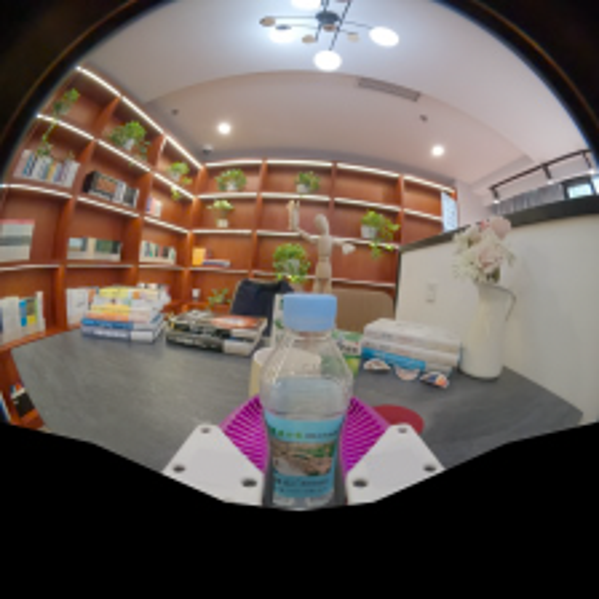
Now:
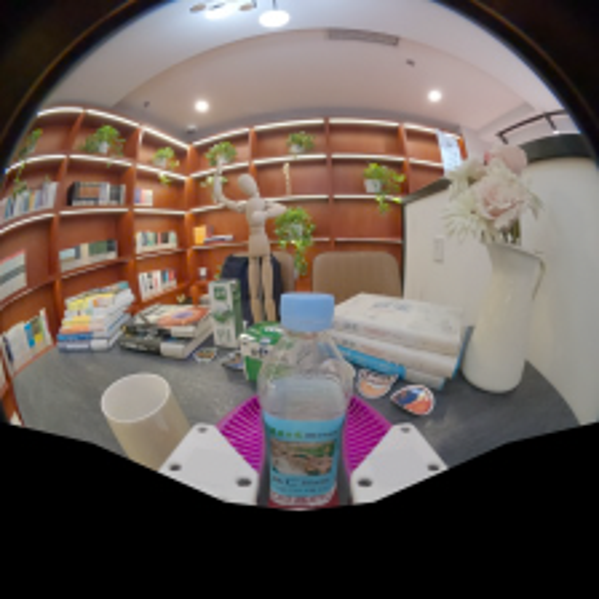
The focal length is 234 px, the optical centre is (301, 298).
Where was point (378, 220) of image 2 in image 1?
[369, 265]
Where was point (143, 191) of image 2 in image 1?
[153, 200]
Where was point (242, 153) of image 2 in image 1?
[251, 183]
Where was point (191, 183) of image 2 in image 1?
[197, 203]
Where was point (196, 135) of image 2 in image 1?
[211, 156]
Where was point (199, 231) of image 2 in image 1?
[198, 252]
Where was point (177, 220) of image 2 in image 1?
[179, 238]
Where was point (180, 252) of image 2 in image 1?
[177, 270]
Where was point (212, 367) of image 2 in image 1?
hidden
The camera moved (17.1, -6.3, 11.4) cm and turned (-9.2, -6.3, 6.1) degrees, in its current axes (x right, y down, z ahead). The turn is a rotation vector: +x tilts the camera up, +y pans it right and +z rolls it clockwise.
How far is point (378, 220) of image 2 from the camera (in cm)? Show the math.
In image 1: (369, 265)
Lens distortion: too large to triangulate
Estimated depth ~ 220.5 cm
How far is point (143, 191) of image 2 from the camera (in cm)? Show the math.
In image 1: (153, 200)
Lens distortion: too large to triangulate
Estimated depth ~ 169.0 cm
